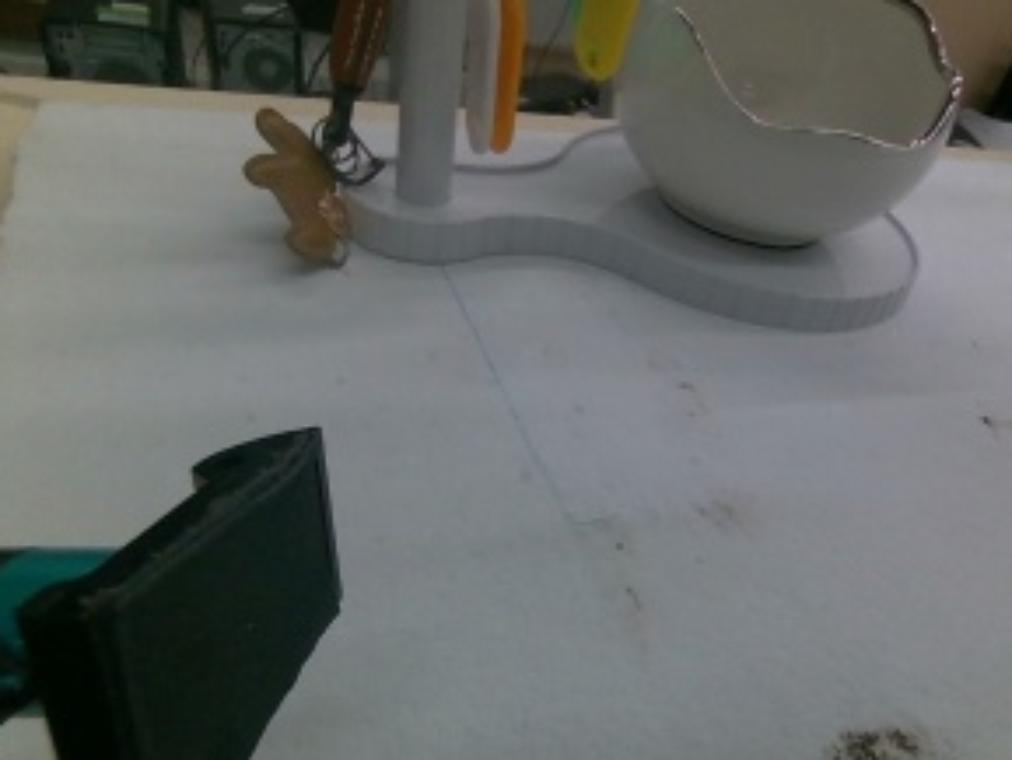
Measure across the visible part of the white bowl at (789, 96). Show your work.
Real span ≈ 12.2 cm
Edge pixels: (621, 122), (950, 122)
Span in pixels = 950 - 621 = 329 px
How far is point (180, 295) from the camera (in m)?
0.228
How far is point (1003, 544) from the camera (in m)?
0.226
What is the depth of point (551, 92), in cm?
227.2
